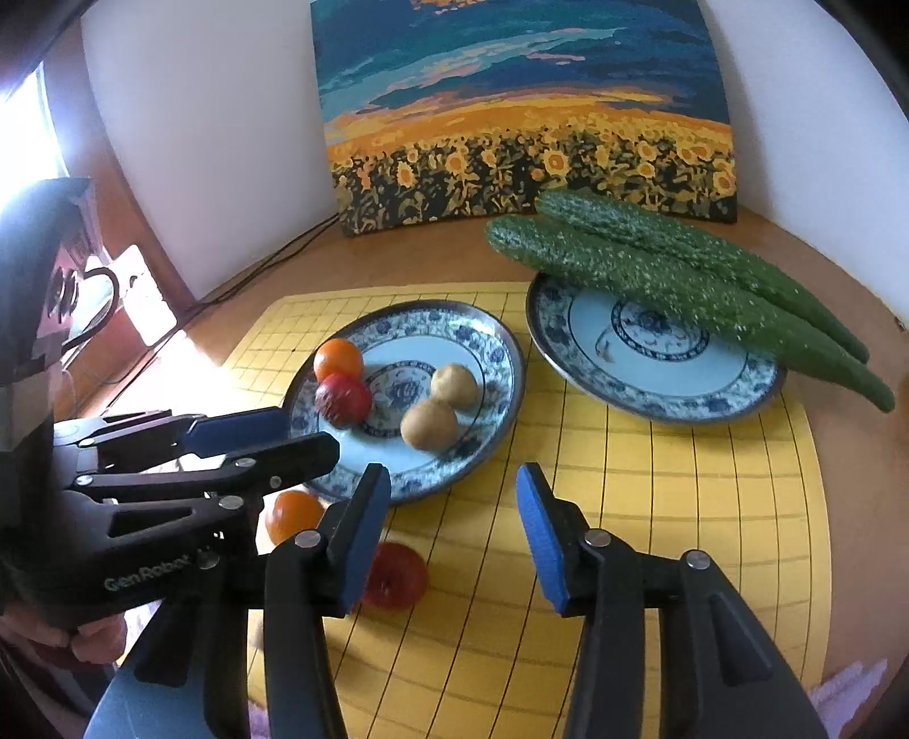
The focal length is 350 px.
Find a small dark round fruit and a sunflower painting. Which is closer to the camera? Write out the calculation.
Small dark round fruit: at (342, 398), depth ≈ 17.5 cm
Sunflower painting: at (455, 108), depth ≈ 30.0 cm
Depths: 17.5 < 30.0
Closer: small dark round fruit
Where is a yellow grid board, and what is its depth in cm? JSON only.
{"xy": [481, 660], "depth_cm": 10.5}
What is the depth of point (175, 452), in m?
0.120
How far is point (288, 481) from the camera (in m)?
0.118
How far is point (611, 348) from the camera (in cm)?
18.8
